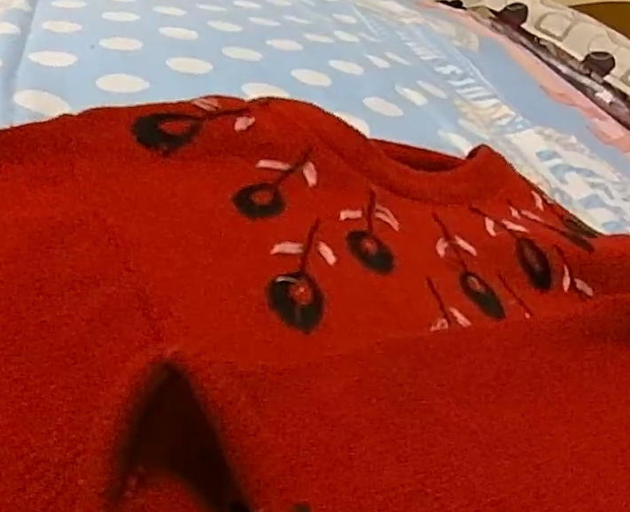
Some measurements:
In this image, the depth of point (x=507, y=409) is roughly 0.17 meters.
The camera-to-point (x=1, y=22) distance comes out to 0.33 meters.
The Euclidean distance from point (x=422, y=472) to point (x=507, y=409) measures 0.05 meters.
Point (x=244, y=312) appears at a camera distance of 0.17 meters.
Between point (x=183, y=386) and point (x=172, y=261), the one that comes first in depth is point (x=183, y=386).
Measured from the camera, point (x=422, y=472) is 0.14 meters away.
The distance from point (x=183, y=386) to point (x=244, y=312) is 0.04 meters.
